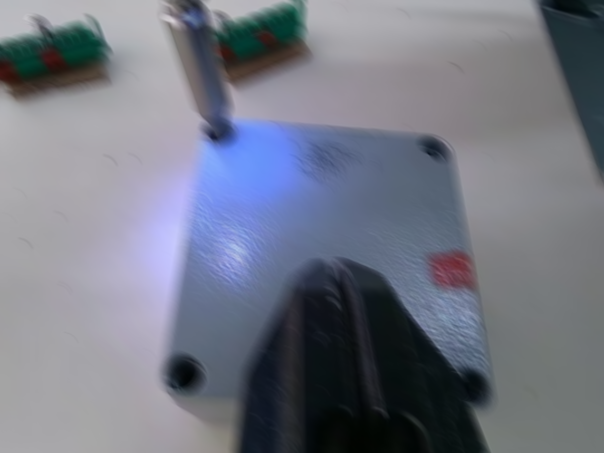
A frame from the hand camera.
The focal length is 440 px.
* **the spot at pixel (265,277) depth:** 10.3 centimeters
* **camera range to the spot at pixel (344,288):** 8.8 centimeters
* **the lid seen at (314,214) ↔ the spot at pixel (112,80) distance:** 13.9 centimeters
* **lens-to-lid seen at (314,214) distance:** 11.1 centimeters
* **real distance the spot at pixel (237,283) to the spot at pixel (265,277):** 0.7 centimeters
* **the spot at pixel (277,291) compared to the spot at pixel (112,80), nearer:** the spot at pixel (277,291)
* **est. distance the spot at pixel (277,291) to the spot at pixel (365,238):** 2.6 centimeters
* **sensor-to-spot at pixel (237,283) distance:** 10.2 centimeters
